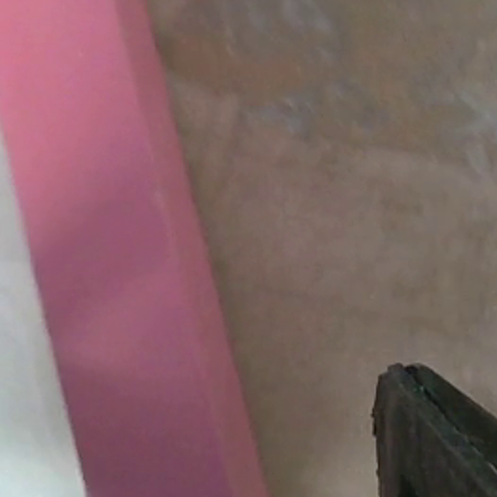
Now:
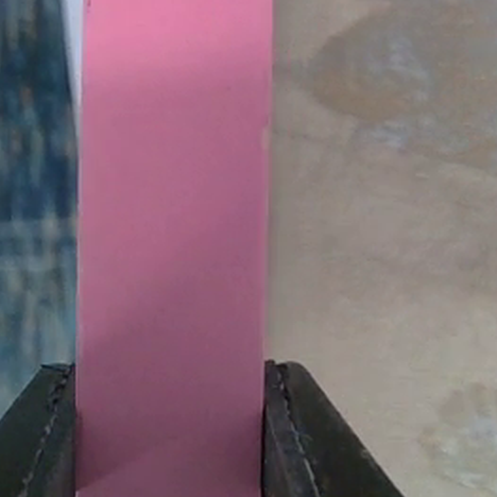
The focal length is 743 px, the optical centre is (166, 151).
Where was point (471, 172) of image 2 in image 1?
[405, 160]
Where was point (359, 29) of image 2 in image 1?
out of view
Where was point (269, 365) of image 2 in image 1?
on the gripper
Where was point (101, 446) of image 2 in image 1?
moved
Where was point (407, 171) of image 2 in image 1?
[313, 165]
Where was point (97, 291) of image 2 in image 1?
moved
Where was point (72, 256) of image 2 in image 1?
out of view
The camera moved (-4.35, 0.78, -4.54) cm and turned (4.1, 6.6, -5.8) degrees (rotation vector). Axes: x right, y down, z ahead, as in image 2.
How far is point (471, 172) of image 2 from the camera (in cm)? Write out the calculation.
In image 1: (405, 160)
Lens distortion: small
Corrected for the turn = (405, 160) rotated by (-4.1, -6.6, 5.8) degrees = (310, 232)
Shift in x = 310 - 471 = -161 px
Pixels from centre = 310 - 166 = 144 px
Depth = (focal length * move right - pixels from centre * move ahead) / shift = (743 * (-4.35) - 144 * (-4.54)) / (-161) = (-3232.05 - (-653.76)) / (-161) = -2578.29 / (-161) = 16.0 cm
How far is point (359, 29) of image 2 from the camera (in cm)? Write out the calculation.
In image 1: out of view, so can't triangulate
Depth by eye: about 16.5 cm
